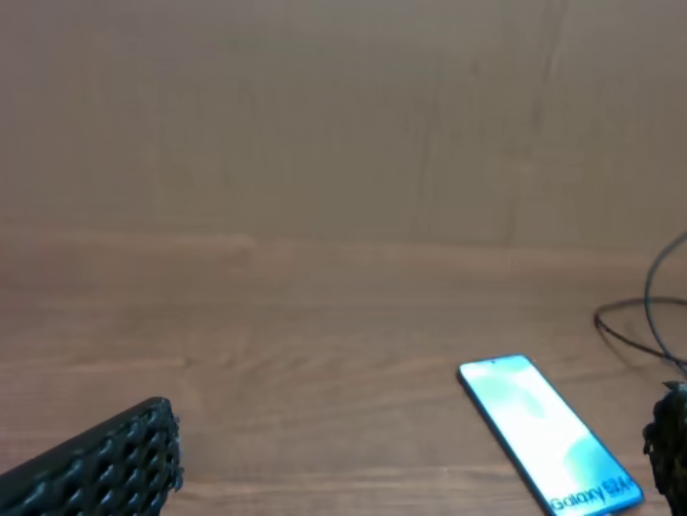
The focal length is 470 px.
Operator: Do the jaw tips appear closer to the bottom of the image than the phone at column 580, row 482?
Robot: No.
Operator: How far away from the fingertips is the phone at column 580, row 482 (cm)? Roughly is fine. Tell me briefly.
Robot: Measured from the fingertips, the phone at column 580, row 482 is 29 cm away.
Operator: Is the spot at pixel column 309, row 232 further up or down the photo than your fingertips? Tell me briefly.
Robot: The spot at pixel column 309, row 232 is further up in the photo.
